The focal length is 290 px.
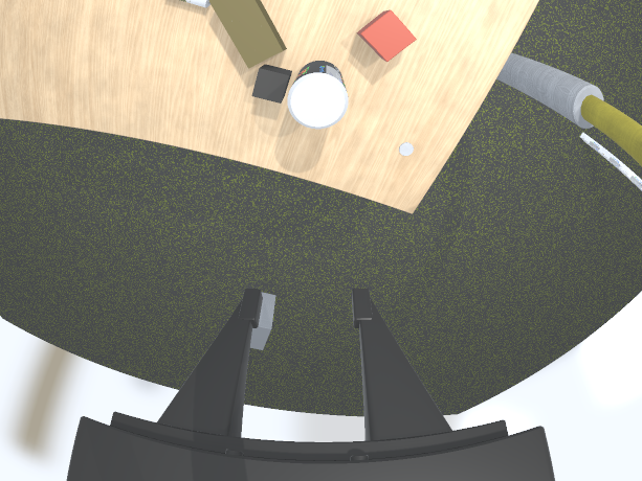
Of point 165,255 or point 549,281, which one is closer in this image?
point 165,255

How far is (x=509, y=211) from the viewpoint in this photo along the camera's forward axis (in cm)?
143.8

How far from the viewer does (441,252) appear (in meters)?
1.66

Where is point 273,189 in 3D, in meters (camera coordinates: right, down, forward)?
(-0.228, -0.246, 1.392)

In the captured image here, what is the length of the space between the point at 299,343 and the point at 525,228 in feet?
6.48

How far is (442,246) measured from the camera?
1629mm

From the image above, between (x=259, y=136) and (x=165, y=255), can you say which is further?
(x=165, y=255)

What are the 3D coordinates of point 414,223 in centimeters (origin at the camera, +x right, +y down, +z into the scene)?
(50.0, -9.5, 151.9)

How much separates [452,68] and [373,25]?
149 mm

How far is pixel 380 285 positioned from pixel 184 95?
5.546 feet

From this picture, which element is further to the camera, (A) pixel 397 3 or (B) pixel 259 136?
(B) pixel 259 136

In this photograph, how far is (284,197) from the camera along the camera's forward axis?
1421 millimetres

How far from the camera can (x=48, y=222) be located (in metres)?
1.49

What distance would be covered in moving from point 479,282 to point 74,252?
3036 millimetres

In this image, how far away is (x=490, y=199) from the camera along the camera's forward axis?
138.9 cm

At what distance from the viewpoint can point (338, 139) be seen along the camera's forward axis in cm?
44.4

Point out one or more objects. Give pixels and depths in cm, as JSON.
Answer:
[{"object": "can", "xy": [318, 95], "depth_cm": 28.5}, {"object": "block", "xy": [247, 23], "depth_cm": 28.9}, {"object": "cube", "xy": [271, 83], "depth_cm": 34.6}, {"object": "coin", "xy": [405, 149], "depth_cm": 44.8}]

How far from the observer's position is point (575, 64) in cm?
82.3
